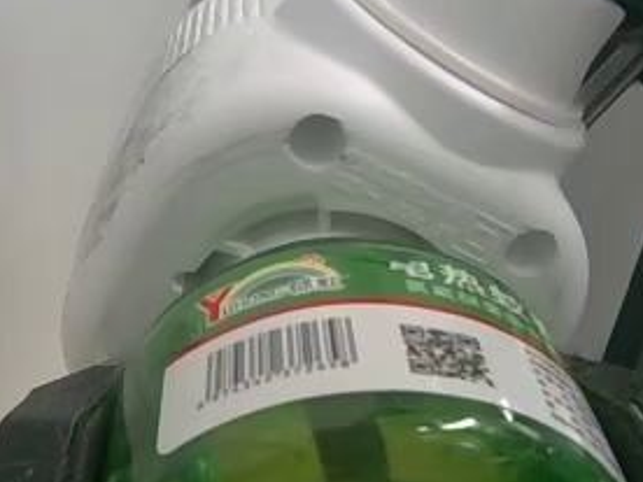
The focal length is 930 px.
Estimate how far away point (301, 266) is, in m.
0.077
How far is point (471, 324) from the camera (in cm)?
7.0
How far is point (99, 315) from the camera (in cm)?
10.7
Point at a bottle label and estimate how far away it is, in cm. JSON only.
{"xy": [341, 320], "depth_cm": 6.7}
